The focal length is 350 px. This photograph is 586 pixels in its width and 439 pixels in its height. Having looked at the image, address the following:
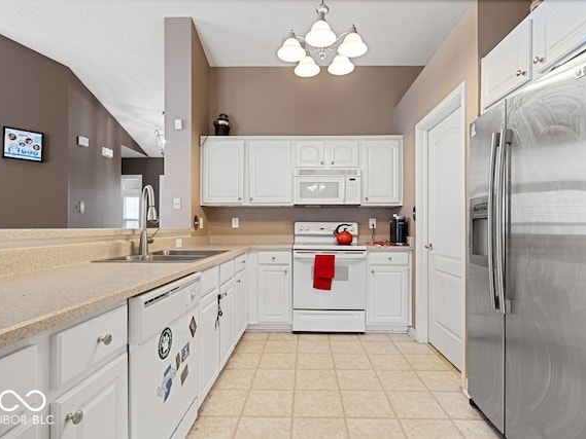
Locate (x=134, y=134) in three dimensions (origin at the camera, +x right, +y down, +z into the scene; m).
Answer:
(-3.17, -1.71, 7.06)

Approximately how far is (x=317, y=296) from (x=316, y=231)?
2.76ft

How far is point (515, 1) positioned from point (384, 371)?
2.60 m

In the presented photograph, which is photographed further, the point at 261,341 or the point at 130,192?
the point at 130,192

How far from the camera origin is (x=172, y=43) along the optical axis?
345 cm

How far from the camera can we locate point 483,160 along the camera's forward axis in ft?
5.85

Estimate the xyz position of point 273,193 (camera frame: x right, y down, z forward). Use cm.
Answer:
(-21, -28, 383)

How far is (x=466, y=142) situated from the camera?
2.23 m

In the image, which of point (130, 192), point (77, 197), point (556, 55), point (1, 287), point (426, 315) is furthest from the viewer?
point (130, 192)

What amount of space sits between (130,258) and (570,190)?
88.9 inches

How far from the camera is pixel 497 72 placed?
189 centimetres

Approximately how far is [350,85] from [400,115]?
0.73 metres

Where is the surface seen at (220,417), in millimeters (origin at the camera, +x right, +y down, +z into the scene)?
(-398, 1102, 1942)

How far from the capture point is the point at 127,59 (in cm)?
423

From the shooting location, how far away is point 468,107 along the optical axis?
7.27 ft

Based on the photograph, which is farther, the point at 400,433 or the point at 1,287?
the point at 400,433

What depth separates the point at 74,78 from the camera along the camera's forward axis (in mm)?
4889

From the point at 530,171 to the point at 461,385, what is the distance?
1.56 meters

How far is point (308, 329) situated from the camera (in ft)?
11.3

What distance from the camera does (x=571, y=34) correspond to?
138 cm

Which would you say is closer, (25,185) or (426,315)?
(426,315)

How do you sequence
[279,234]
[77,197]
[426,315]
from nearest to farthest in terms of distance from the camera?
[426,315]
[279,234]
[77,197]

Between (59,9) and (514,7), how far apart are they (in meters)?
3.89
